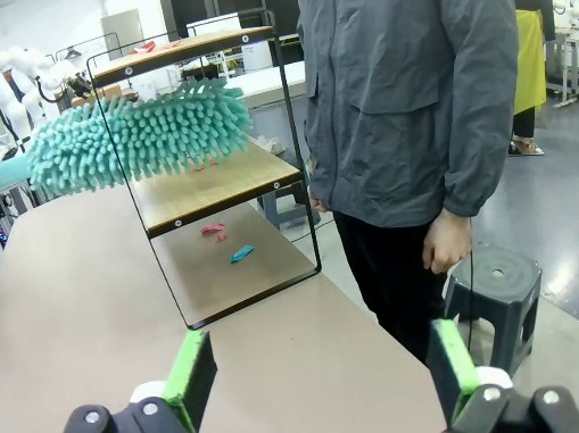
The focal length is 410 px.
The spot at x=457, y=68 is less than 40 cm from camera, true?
Nope.

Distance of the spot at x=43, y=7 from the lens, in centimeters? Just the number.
460.6

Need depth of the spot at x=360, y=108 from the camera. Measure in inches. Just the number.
25.3

